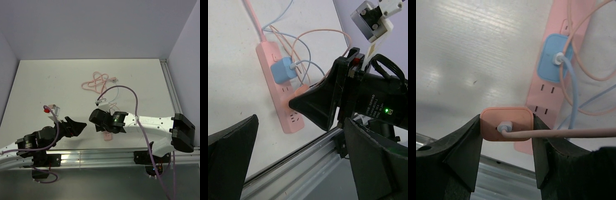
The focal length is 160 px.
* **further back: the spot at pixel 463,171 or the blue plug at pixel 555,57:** the blue plug at pixel 555,57
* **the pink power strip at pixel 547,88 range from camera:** 198mm
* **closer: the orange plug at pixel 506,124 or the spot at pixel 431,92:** the orange plug at pixel 506,124
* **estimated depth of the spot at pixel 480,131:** 130mm
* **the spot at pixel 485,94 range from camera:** 236mm
